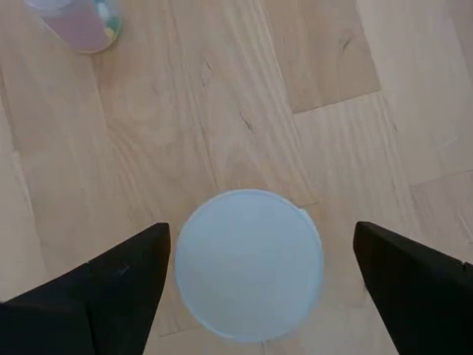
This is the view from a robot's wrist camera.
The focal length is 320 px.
> Tell me the sideways offset of the white cap at (250, 255) relative to the end effector.
left 0.2 inches
> What forward distance along the gripper's pointing direction separates the fingertips from the bottle at (83, 21)?
2.2 inches
> What's the vertical misalignment between the gripper heading and the bottle at (83, 21), seen in the wrist cam?
up 2.8 inches
